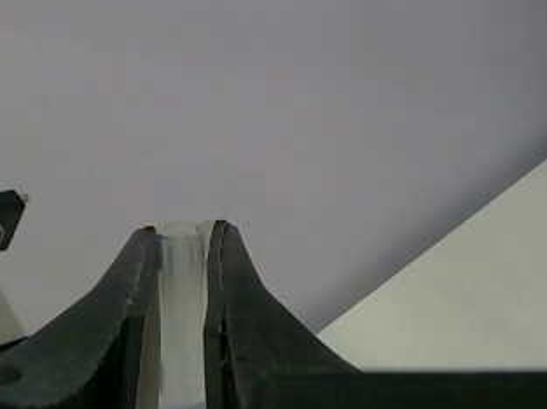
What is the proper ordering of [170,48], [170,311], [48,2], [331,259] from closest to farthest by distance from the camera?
[170,311]
[48,2]
[170,48]
[331,259]

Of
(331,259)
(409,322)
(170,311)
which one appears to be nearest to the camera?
(170,311)

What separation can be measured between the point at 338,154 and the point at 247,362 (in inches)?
23.94

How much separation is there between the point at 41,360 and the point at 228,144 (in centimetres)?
56.6

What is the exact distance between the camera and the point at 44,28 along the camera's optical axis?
1.817ft

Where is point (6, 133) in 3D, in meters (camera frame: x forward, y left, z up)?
(0.569, 0.228, 0.060)

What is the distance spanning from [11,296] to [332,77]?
14.18 inches

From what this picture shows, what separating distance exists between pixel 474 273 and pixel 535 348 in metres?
0.11

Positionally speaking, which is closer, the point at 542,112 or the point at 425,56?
the point at 425,56

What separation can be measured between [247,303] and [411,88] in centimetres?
61.0

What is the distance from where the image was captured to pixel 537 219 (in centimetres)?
67.2

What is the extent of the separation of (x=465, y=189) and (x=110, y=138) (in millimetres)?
372

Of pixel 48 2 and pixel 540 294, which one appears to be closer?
pixel 48 2

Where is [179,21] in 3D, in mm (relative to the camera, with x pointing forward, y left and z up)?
(590, 83, 160)

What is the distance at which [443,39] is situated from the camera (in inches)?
26.67

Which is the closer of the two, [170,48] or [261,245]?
[170,48]

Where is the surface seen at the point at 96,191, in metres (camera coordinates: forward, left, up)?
(0.614, 0.160, 0.012)

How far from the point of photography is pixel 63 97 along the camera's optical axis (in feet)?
1.90

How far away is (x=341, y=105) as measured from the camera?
66.5 cm

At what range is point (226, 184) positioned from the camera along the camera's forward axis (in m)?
0.65

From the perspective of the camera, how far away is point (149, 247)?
0.429 ft

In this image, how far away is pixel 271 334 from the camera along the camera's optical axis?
3.57 inches

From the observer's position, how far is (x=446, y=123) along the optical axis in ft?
2.32
